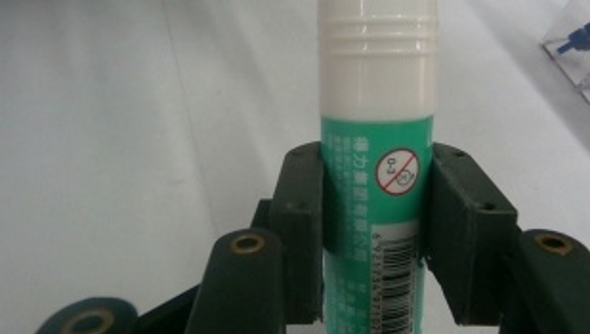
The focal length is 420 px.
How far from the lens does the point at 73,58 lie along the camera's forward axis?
0.209 metres

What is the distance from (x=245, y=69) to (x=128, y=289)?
0.116 m

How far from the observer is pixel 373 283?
0.092 meters

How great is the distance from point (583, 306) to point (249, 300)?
45mm

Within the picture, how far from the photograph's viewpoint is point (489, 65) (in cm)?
23.1

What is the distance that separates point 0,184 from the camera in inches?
6.74

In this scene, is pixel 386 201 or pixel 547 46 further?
pixel 547 46

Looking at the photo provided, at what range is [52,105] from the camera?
193mm

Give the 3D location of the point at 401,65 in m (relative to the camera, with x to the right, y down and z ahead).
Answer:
(0.022, -0.020, 0.081)

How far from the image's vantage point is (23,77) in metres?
0.200

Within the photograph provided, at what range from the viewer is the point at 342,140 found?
88 mm

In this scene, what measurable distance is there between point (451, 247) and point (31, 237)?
0.150 metres

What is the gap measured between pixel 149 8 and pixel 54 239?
0.443 feet

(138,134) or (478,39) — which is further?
(478,39)

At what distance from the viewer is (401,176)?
0.282ft

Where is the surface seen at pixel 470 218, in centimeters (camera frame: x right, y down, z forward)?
(3.1, 0.9, 7.1)

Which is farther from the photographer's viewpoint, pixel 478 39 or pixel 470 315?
pixel 478 39

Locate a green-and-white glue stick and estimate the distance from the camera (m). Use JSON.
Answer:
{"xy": [377, 184], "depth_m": 0.086}
